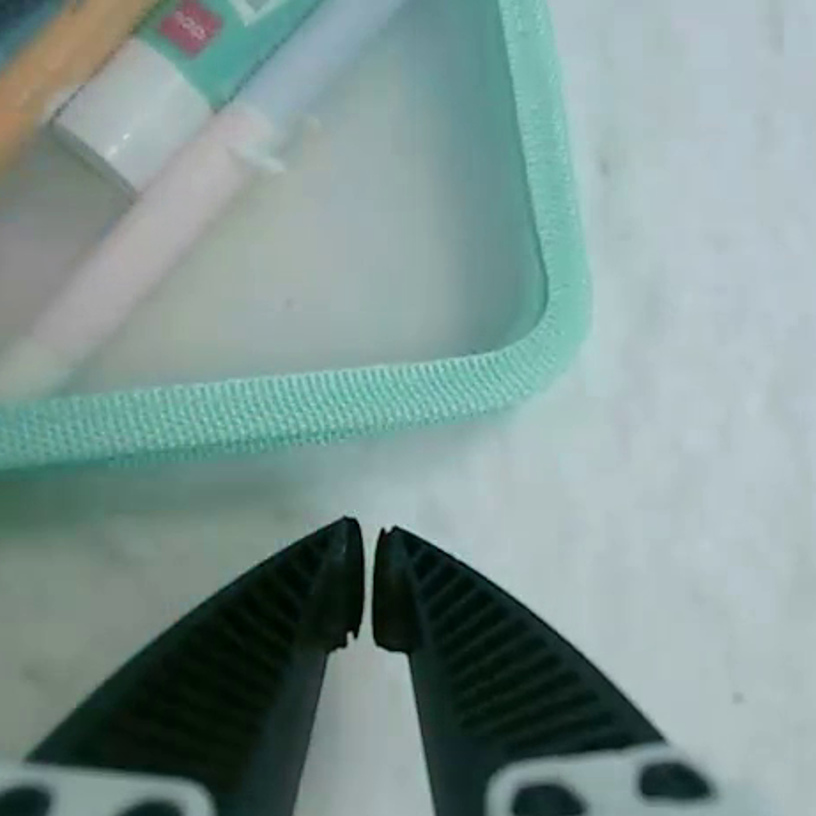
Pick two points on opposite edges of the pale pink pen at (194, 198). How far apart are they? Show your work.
Real size ~ 1.4 cm
Opposite edges: (163, 167), (215, 220)
Size in pixels = sqrt((215 - 163)**2 + (220 - 167)**2) = 74 px
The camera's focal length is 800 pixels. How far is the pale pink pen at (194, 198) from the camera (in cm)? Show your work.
Depth = focal length * real size / size in pixels = 800 * 1.4 / 74 = 15.1 cm
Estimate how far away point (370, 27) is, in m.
0.162
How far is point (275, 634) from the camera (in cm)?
10.4
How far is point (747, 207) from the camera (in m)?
0.163
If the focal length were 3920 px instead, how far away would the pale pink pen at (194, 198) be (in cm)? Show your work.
Depth = focal length * real size / size in pixels = 3920 * 1.4 / 74 = 74.2 cm
